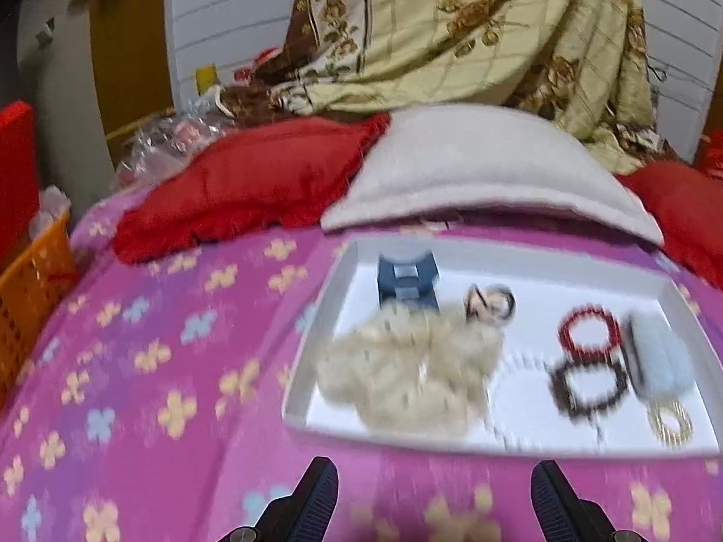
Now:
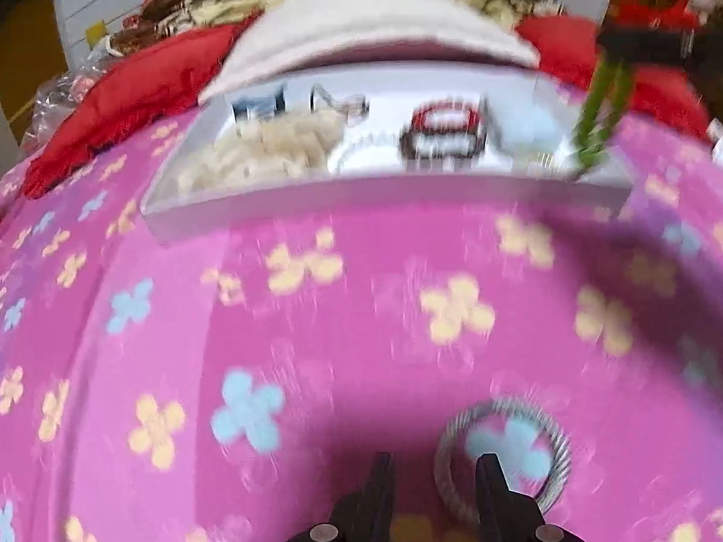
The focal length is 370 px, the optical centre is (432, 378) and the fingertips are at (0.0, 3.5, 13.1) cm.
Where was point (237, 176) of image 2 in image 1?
[395, 404]
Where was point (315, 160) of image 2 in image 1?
[476, 394]
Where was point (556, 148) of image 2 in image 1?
[690, 393]
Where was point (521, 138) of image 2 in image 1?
[662, 382]
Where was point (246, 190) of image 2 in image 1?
[414, 442]
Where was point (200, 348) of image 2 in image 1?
out of view
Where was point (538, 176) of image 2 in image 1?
[684, 456]
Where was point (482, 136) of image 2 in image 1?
[624, 371]
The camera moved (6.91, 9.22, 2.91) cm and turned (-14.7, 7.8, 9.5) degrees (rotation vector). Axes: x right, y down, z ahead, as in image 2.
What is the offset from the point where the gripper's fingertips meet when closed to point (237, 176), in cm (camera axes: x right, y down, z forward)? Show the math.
Same point in image 1: (395, 404)
Lens distortion: too large to triangulate
Estimated depth ~ 18.2 cm
Right of the camera ~ -12.1 cm
Down from the camera ~ -12.5 cm
From the fingertips = (right, down, depth) - fingertips = (-12.1, -12.5, 18.2) - (0.0, 3.5, 13.1) = (-12.1, -16.0, 5.1) cm
Between the fingers? no
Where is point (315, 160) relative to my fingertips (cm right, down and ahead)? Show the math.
Same point in image 1: (476, 394)
Lens distortion: too large to triangulate
Estimated depth ~ 20.4 cm
Right of the camera ~ -7.7 cm
Down from the camera ~ -14.3 cm
From the fingertips = (right, down, depth) - fingertips = (-7.7, -14.3, 20.4) - (0.0, 3.5, 13.1) = (-7.7, -17.8, 7.3) cm
Between the fingers? no
